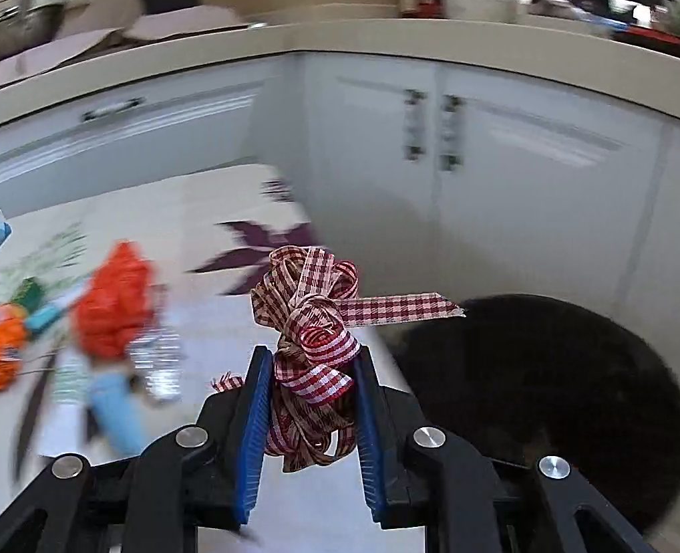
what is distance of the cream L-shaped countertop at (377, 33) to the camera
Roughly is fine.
approximately 58 cm
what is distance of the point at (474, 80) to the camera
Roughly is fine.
approximately 50 cm
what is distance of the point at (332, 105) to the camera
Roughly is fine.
approximately 79 cm
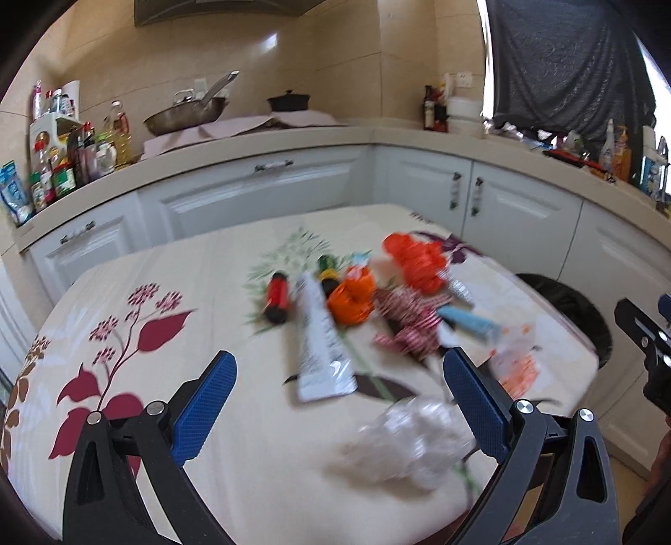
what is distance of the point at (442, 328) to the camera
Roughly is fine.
approximately 22 cm
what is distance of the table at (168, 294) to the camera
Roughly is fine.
approximately 29 cm
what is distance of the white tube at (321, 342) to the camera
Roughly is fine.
approximately 20 cm
